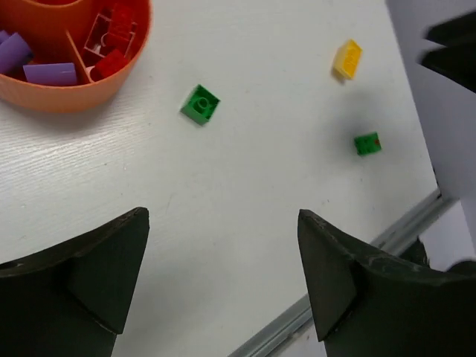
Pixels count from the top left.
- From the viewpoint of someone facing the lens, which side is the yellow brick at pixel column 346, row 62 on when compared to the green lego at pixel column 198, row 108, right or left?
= left
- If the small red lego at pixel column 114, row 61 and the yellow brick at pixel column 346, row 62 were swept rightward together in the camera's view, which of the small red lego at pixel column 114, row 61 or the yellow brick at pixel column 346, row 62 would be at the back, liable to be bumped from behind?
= the small red lego
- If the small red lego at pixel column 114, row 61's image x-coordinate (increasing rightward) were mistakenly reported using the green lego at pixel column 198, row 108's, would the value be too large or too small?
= too large
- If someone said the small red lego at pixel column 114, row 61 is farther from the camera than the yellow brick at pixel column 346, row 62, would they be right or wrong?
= wrong
